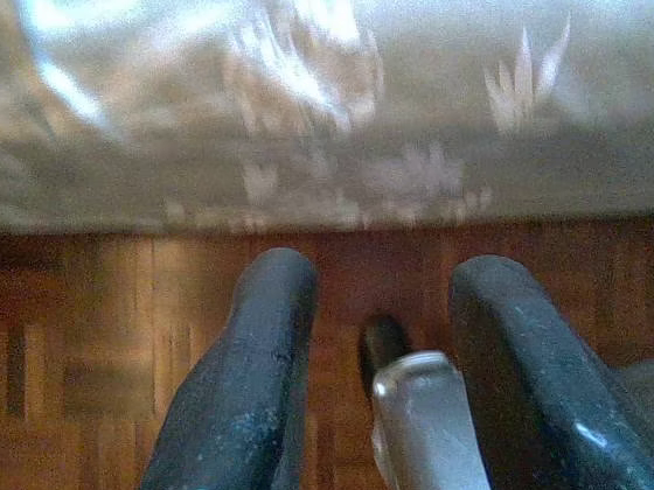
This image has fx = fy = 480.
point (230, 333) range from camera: 70 millimeters
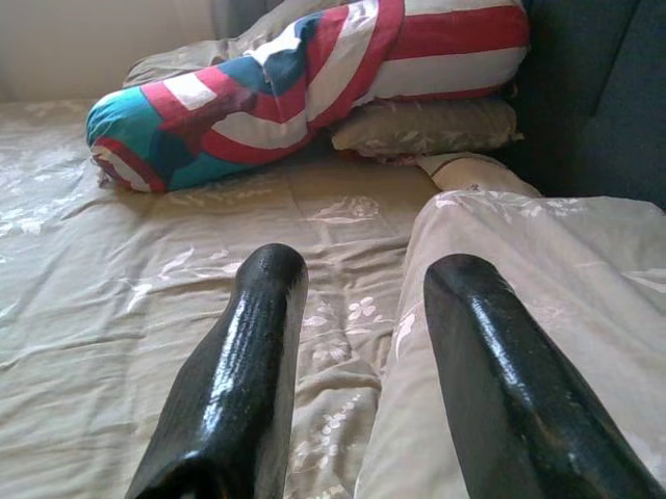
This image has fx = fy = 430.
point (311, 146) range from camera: 937 millimeters
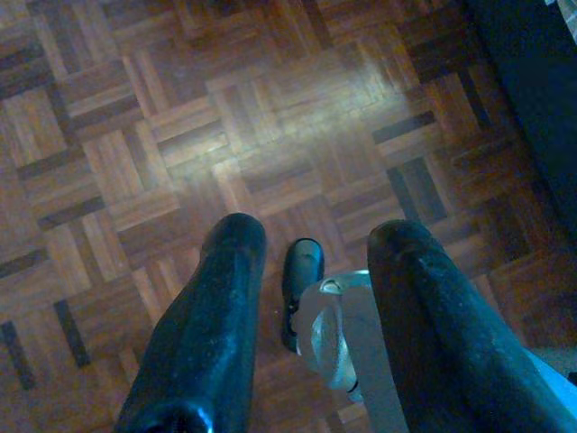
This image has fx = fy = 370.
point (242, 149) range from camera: 663 millimeters
